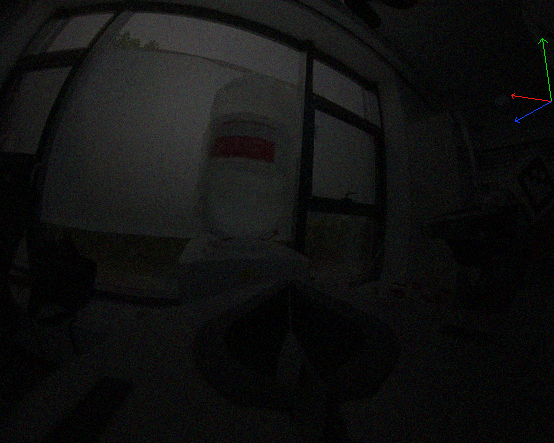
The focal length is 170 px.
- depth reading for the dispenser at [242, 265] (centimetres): 33.6
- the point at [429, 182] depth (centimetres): 103.0
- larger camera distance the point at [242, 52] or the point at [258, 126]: point at [242, 52]
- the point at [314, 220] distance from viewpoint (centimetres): 122.5
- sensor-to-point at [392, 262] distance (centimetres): 134.3
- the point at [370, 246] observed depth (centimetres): 152.5
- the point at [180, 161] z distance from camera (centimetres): 84.4
